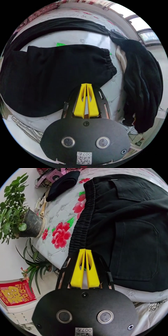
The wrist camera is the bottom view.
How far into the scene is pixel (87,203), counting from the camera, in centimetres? approx. 16.0 centimetres
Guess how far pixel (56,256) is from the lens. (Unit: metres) approx. 0.219 metres
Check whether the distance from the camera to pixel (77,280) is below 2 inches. no
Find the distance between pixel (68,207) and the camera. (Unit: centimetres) approx. 20.2 centimetres
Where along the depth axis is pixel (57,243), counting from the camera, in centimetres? approx. 21.8 centimetres
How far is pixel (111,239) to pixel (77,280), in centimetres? approx. 12.2 centimetres
